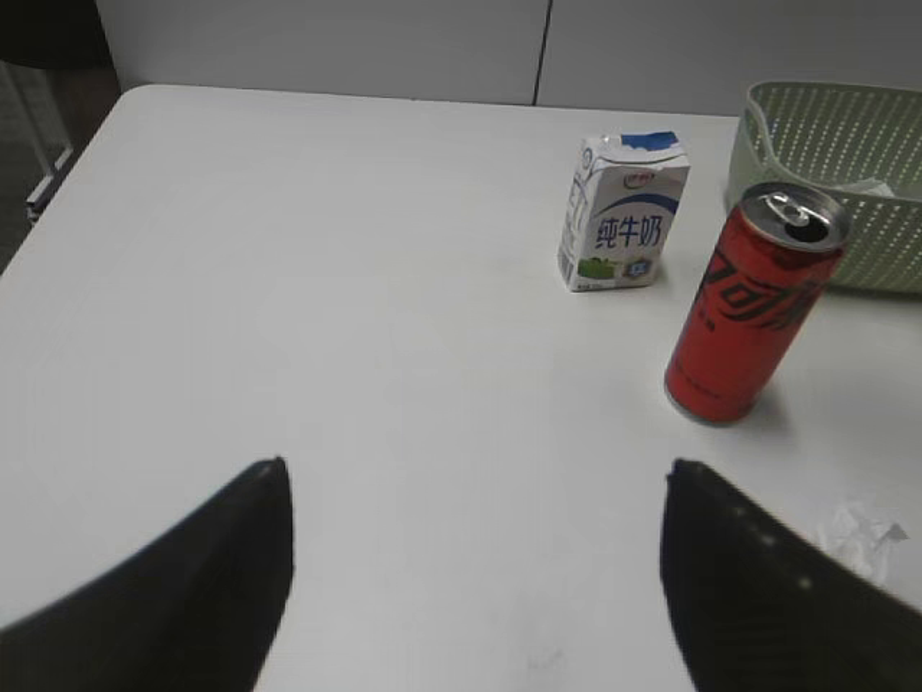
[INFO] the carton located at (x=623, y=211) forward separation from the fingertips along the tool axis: 0.349 m
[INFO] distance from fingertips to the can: 0.283 m
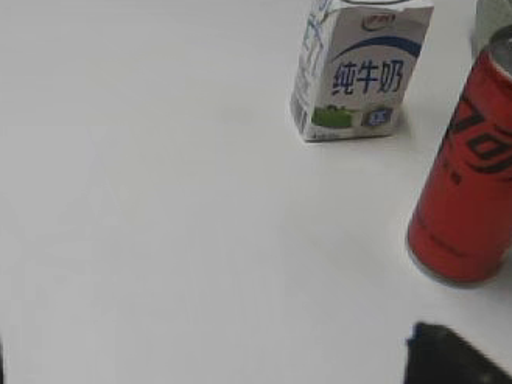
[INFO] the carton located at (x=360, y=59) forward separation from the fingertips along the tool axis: 0.351 m
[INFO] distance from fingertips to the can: 0.288 m
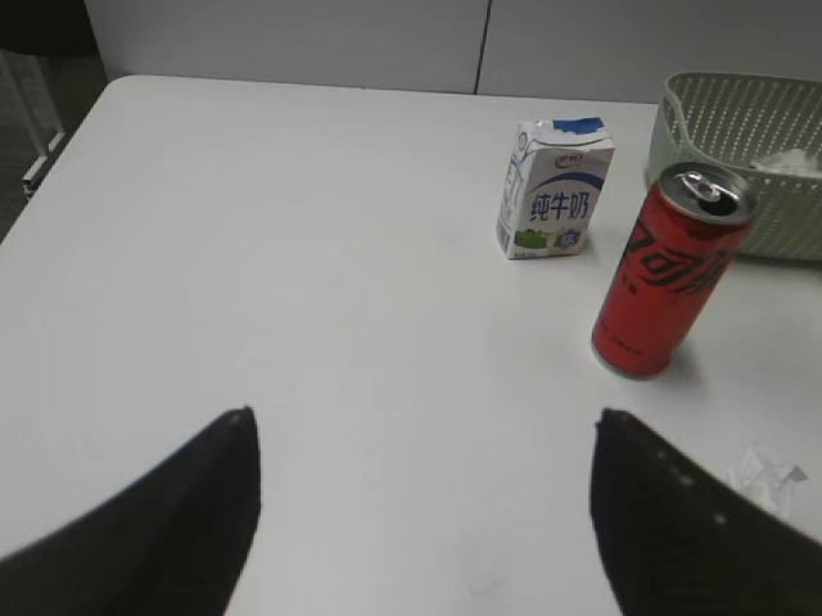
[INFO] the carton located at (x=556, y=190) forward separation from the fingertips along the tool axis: 0.350 m
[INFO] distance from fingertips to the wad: 0.301 m
